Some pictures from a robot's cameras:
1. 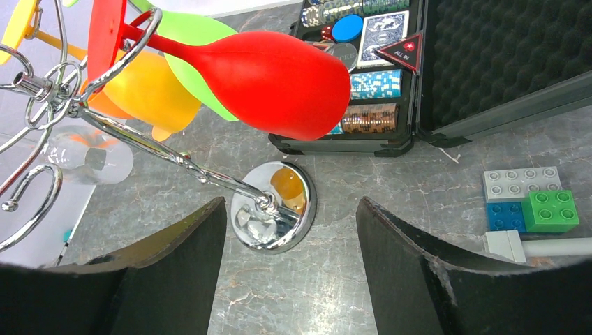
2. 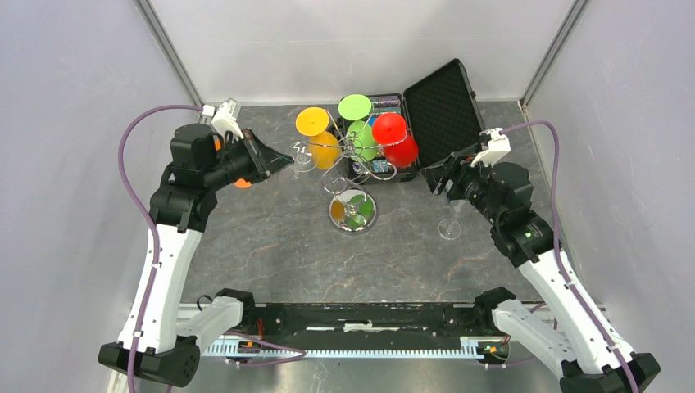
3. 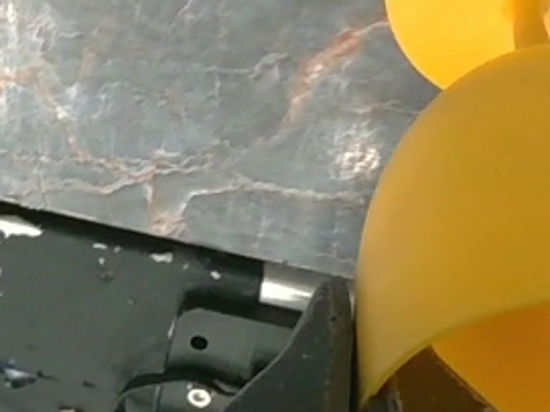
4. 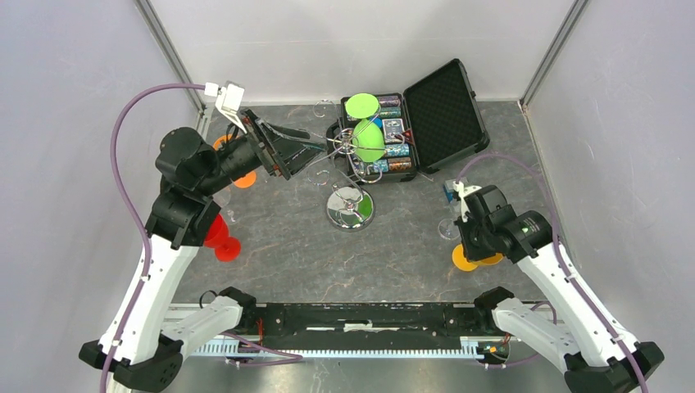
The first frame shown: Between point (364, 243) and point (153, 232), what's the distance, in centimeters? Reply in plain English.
About 54.4cm, straight-line.
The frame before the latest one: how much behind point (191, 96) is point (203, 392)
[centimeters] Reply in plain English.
It's 4.6cm farther away.
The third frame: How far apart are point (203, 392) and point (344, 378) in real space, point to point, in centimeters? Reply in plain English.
About 23.5cm apart.
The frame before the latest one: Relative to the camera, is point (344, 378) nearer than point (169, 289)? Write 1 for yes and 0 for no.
1
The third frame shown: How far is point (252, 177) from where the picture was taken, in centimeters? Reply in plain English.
I'd say 29.3cm.
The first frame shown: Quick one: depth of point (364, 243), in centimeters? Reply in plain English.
It's roughly 13.2cm from the lens.
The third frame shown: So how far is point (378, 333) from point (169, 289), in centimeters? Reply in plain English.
About 21.5cm.
